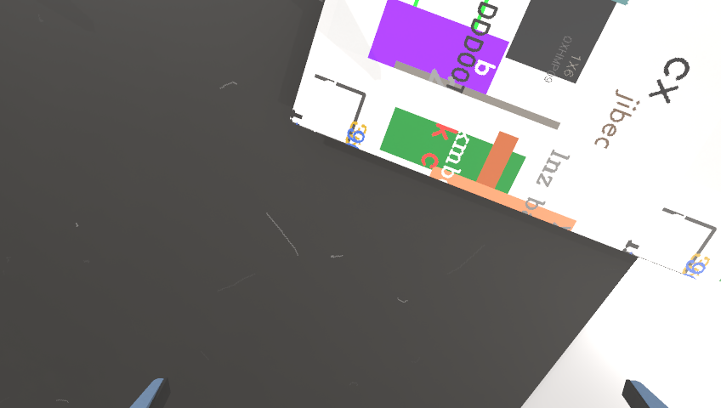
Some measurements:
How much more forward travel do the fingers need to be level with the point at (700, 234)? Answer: 9.9 cm
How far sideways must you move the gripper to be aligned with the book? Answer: right by 6.9 cm
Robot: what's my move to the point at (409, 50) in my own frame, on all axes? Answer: right by 1.3 cm; up by 6.7 cm; forward by 12.5 cm
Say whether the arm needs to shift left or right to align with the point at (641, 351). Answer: right
